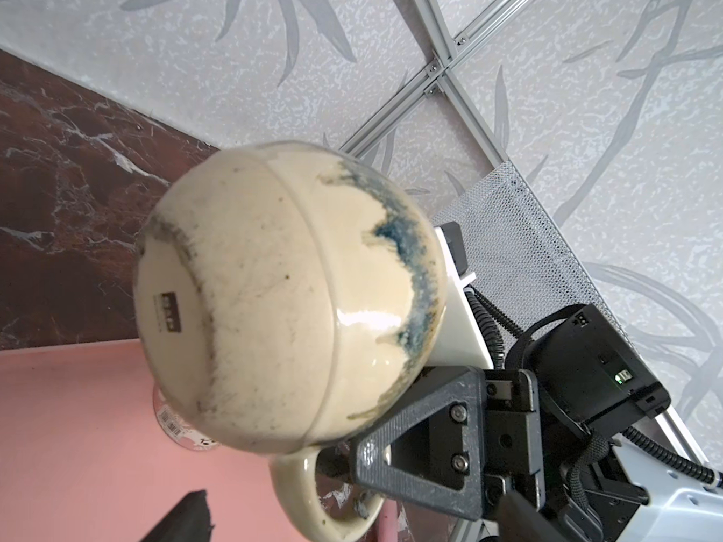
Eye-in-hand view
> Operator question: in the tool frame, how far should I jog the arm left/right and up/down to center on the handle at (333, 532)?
1 cm left, 4 cm down.
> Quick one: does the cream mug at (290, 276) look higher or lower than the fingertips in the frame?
Higher.
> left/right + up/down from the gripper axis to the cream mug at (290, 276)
2 cm left, 6 cm up.
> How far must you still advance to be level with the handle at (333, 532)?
About 2 cm.
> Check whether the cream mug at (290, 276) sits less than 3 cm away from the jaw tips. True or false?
False.
